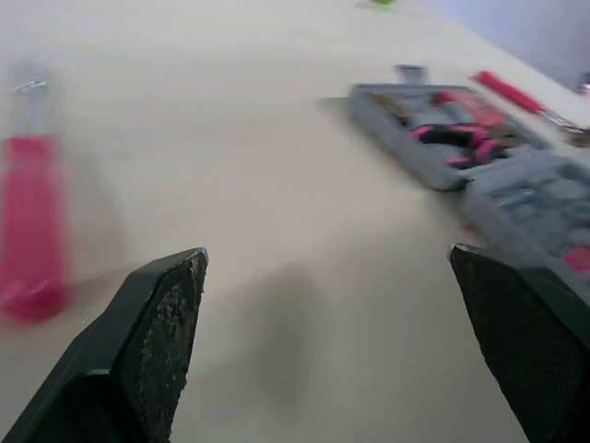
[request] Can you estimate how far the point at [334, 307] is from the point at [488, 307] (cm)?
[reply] ~7.5 centimeters
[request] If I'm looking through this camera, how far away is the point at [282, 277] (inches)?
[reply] ~6.1 inches
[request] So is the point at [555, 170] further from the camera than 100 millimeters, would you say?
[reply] yes
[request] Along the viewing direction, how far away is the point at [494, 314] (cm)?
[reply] ~8.1 centimeters
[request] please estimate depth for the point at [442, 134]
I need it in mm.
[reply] ~279 millimeters
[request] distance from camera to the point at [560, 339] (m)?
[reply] ~0.061 meters
